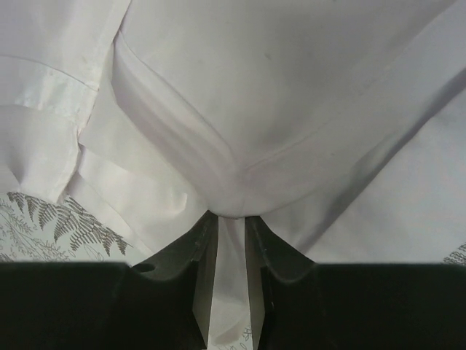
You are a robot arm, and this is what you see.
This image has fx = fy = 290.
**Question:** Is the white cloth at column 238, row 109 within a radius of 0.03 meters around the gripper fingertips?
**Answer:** No.

